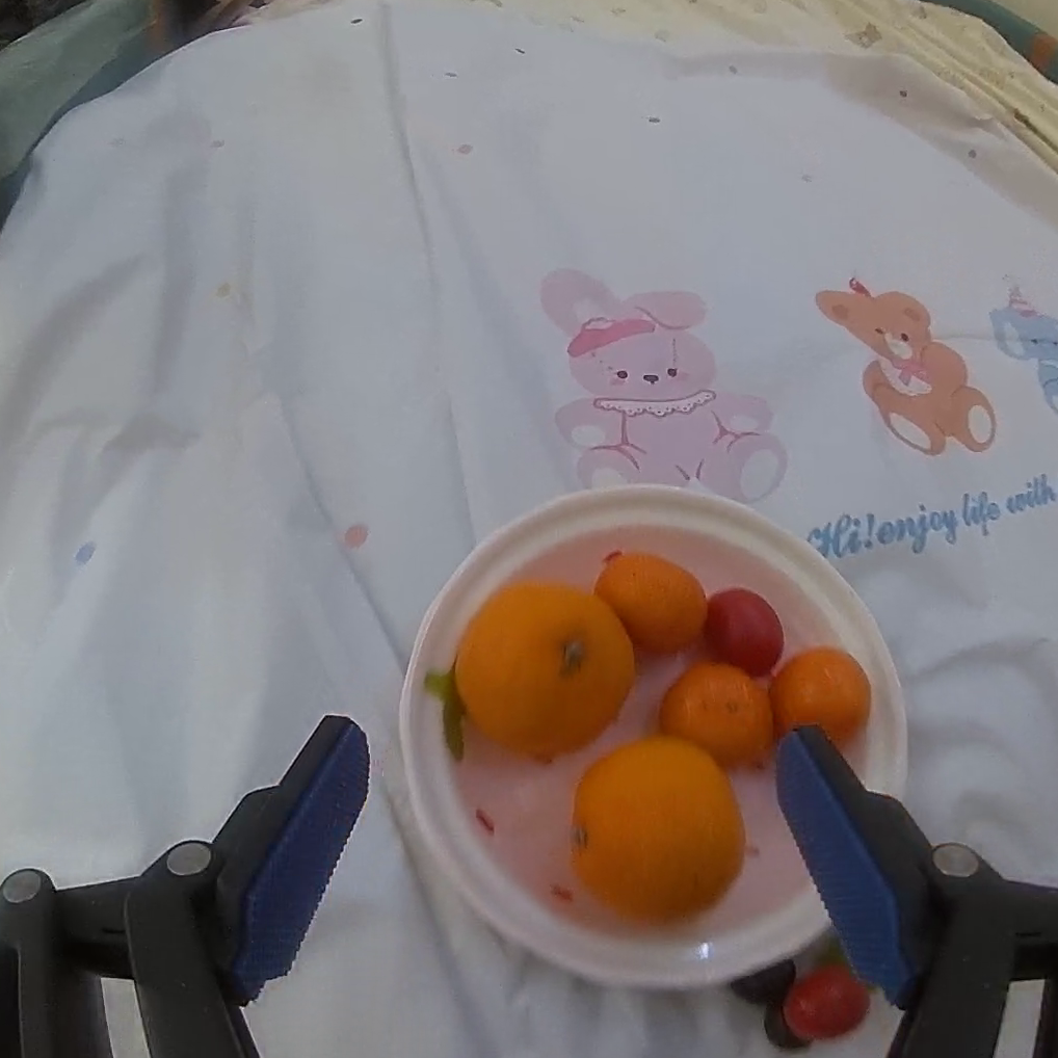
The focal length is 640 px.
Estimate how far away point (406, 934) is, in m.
0.187
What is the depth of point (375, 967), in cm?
17.8
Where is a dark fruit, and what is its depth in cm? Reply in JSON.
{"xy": [765, 989], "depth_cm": 19.0}
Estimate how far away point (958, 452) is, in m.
0.318
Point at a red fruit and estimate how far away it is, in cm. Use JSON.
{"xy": [742, 629], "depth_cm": 24.9}
